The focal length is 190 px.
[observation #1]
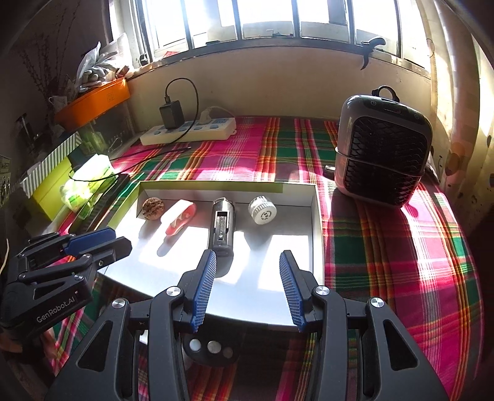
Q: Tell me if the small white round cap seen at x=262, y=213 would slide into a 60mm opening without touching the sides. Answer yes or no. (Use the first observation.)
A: Yes.
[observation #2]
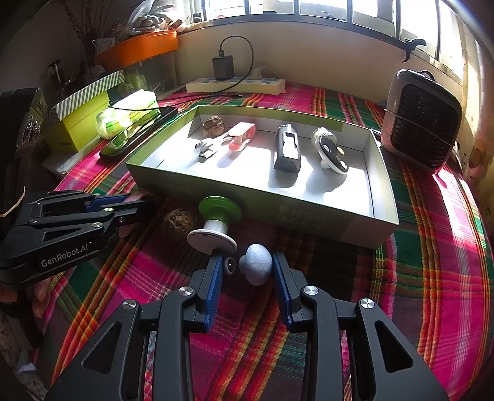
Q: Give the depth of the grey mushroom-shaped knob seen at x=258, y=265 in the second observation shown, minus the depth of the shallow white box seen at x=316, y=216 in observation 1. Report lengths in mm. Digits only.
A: -78
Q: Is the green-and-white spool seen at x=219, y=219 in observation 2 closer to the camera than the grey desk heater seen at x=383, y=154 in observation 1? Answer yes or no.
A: Yes.
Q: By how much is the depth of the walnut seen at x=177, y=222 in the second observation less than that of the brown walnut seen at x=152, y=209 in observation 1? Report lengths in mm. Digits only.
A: 92
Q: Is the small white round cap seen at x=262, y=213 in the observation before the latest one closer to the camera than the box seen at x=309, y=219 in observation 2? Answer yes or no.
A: No.
